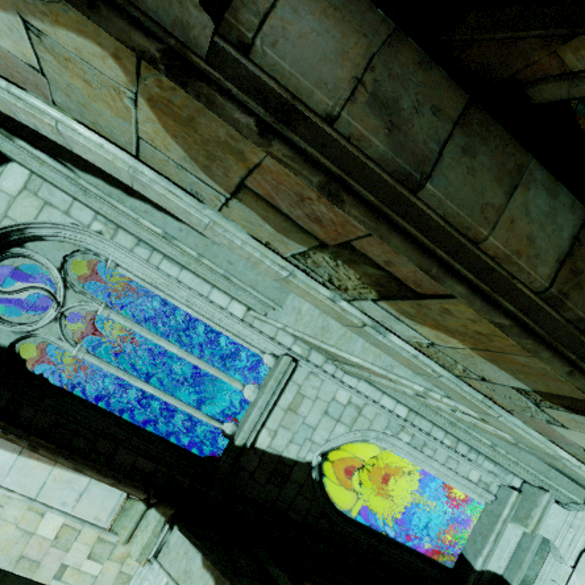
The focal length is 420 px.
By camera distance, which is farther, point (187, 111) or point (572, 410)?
point (572, 410)

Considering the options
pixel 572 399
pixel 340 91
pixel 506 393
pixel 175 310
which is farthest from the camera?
pixel 175 310

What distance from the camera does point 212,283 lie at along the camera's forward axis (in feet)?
22.8

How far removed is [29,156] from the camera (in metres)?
5.93

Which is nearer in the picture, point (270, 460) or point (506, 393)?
point (506, 393)

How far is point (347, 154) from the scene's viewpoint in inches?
76.9

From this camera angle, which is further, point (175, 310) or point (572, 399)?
point (175, 310)

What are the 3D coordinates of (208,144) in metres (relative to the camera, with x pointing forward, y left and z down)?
(2.33, 0.46, -0.78)

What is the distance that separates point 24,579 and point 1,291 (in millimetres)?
4659

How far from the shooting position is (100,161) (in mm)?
3339

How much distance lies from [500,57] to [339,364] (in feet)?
19.4

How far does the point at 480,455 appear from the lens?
919 centimetres

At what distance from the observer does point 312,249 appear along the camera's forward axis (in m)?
2.97

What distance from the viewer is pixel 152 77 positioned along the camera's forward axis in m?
2.00

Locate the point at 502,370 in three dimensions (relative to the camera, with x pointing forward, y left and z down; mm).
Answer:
(3258, -1534, 604)

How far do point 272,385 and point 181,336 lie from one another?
843 cm

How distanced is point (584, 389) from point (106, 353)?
35.7 feet

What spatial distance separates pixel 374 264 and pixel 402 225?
55cm

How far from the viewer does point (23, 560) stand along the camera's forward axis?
597 cm

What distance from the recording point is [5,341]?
6257 mm

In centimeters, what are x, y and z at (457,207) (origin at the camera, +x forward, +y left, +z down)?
(201, -71, -36)

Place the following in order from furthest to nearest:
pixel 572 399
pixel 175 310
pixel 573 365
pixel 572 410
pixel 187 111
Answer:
pixel 175 310
pixel 572 410
pixel 572 399
pixel 573 365
pixel 187 111

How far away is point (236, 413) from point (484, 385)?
1296 cm
